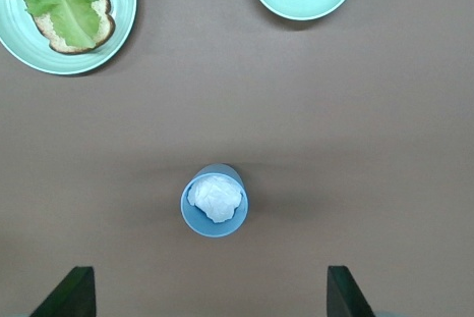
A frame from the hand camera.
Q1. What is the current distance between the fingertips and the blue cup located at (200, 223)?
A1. 0.337 m.

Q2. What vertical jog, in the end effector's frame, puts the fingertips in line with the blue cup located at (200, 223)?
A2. Down by 0.089 m.

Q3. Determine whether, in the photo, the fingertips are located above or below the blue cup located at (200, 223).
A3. Below.

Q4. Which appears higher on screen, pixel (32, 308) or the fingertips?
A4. The fingertips.

